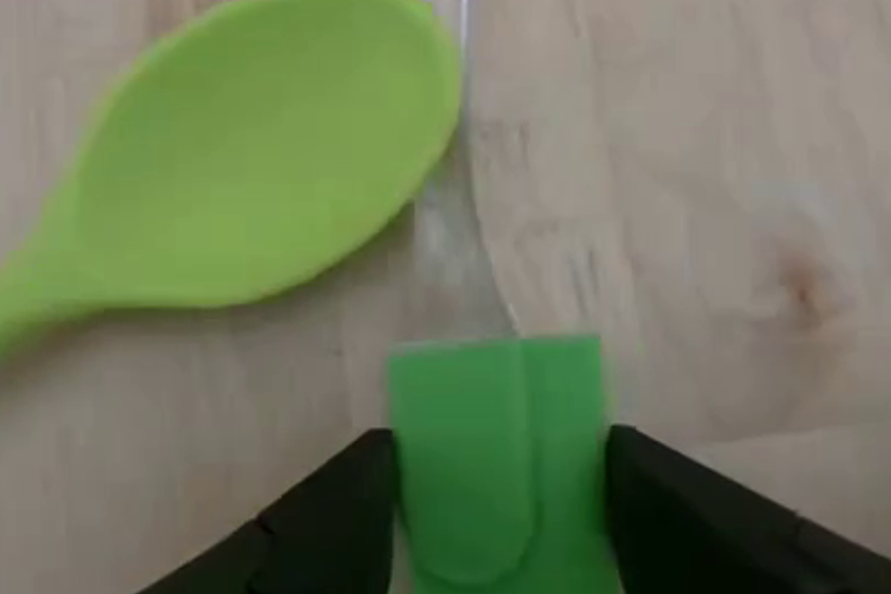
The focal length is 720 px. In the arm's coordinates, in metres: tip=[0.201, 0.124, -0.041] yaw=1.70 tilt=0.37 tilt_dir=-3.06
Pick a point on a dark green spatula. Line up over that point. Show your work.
Dark green spatula: at (504, 411)
Spot straight below the gripper: (498, 457)
Error right in the image ≈ 0.000 m
Error up in the image ≈ 0.007 m
Image right, in the arm's axes = (cos(yaw), sin(yaw)) = (cos(1.70), sin(1.70)) = (-0.129, 0.992)
Image up, in the arm's axes = (-sin(yaw), cos(yaw)) = (-0.992, -0.129)
Move = error right × image right + error up × image up = 0.000 × (-0.129, 0.992) + 0.007 × (-0.992, -0.129) = (-0.007, -0.001) m
Goal = tip + move = (0.201, 0.124) + (-0.007, -0.001) = (0.194, 0.123) m
Length of the move = √((-0.007)² + (-0.001)²) = 0.007 m
Lined up to begin with (within 0.02 m)? 0.007 < 0.02, so yes
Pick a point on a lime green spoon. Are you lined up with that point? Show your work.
Lime green spoon: at (247, 142)
Spot straight below the gripper: (498, 457)
Error right in the image ≈ -0.038 m
Error up in the image ≈ 0.047 m
Image right, in the arm's axes = (cos(yaw), sin(yaw)) = (cos(1.70), sin(1.70)) = (-0.129, 0.992)
Image up, in the arm's axes = (-sin(yaw), cos(yaw)) = (-0.992, -0.129)
Move = error right × image right + error up × image up = -0.038 × (-0.129, 0.992) + 0.047 × (-0.992, -0.129) = (-0.042, -0.044) m
Goal = tip + move = (0.201, 0.124) + (-0.042, -0.044) = (0.159, 0.080) m
Length of the move = √((-0.042)² + (-0.044)²) = 0.061 m
Lined up (within 0.02 m)? 0.061 ≥ 0.02, so no
